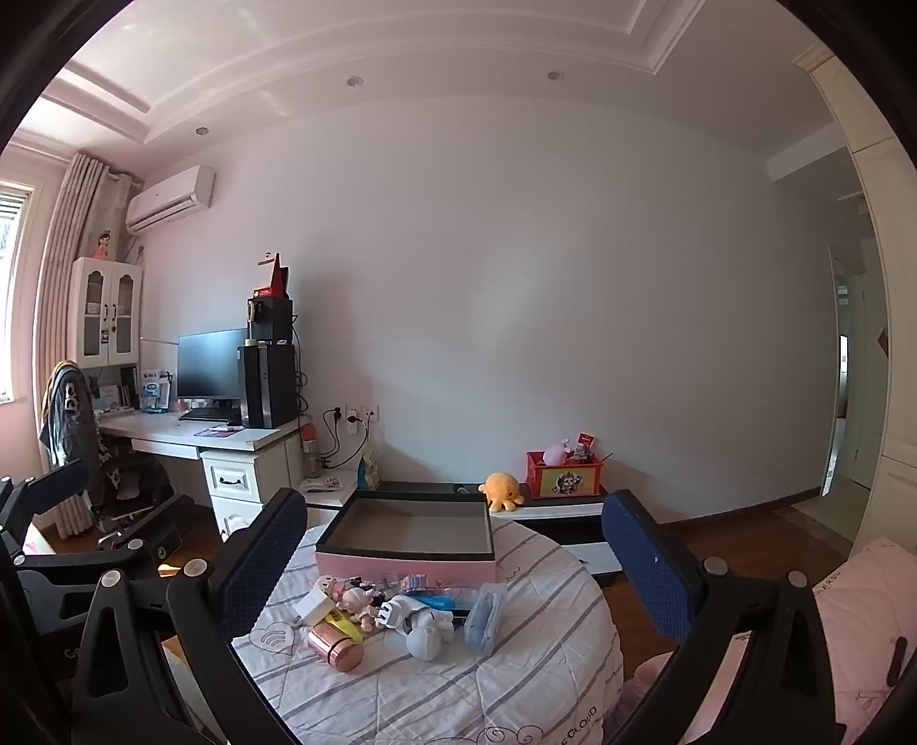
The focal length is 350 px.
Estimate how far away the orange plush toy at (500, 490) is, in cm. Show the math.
True span: about 18.0 cm
Opposite edges: (491, 473), (511, 510)
Span in the image = sqrt((511 - 491)^2 + (510 - 473)^2) = 42 px
Depth = focal length * true span / span in the image = 350 * 18.0 / 42 = 150.0 cm
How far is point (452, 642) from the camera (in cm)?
35.9
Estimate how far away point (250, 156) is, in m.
1.594
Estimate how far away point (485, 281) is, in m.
1.635
